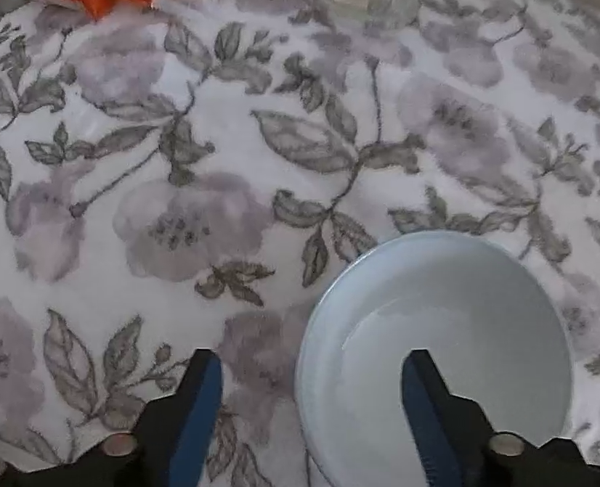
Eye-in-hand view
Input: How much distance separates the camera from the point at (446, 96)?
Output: Approx. 25.5 cm
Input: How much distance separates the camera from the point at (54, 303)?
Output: Approx. 20.0 cm
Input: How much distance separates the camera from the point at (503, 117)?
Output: Approx. 25.6 cm
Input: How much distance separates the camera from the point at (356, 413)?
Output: Approx. 17.5 cm
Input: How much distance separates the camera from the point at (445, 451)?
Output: Approx. 8.0 cm
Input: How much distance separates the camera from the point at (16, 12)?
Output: Approx. 26.8 cm
